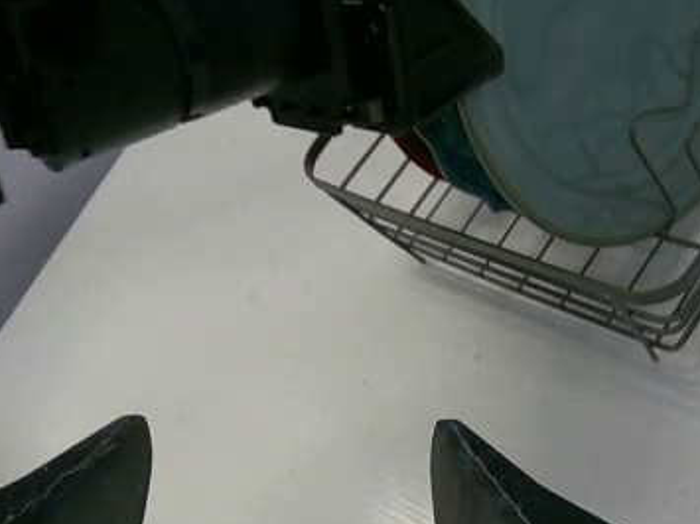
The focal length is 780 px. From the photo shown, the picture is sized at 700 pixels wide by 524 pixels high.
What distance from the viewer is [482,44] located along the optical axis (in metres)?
0.352

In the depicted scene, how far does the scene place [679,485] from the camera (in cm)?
38.8

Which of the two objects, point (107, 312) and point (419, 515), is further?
point (107, 312)

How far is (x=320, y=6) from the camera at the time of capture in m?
0.291

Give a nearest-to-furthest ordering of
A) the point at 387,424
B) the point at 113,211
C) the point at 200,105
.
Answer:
the point at 200,105 < the point at 387,424 < the point at 113,211

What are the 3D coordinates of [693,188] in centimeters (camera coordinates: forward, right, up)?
(45.4, 19.5, 4.1)

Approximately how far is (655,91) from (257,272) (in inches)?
12.72

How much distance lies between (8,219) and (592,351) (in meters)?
0.615

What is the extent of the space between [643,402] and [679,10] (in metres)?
0.213

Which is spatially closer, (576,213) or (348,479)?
(576,213)

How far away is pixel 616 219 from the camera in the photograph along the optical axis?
1.412 feet

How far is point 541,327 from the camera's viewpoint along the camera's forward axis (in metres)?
0.476

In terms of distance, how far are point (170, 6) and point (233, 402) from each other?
0.355 metres

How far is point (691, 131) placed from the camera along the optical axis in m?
0.448

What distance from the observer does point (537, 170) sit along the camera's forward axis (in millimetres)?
401

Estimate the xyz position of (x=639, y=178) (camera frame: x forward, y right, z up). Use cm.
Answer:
(43.5, 15.8, 4.5)

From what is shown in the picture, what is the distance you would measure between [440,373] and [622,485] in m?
0.133

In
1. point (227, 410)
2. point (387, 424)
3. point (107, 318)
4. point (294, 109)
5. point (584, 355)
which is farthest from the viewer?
point (107, 318)

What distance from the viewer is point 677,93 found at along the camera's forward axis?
0.440m

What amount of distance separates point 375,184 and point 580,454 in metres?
0.279

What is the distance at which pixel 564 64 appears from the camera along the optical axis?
0.406 m

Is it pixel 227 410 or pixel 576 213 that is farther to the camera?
pixel 227 410

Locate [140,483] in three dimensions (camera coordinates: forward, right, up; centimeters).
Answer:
(13.8, -3.8, -4.1)
